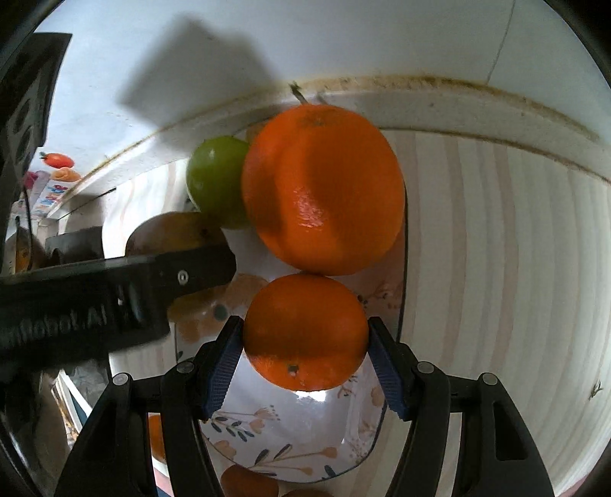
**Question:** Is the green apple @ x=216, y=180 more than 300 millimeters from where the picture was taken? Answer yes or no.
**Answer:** no

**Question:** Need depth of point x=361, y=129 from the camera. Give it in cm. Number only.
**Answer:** 7.7

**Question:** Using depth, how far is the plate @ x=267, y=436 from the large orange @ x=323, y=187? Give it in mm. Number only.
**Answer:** 184

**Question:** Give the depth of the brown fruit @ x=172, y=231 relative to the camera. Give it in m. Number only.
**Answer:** 0.104

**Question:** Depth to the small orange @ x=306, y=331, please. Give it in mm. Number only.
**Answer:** 93

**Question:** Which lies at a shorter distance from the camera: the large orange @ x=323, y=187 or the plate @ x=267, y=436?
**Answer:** large orange

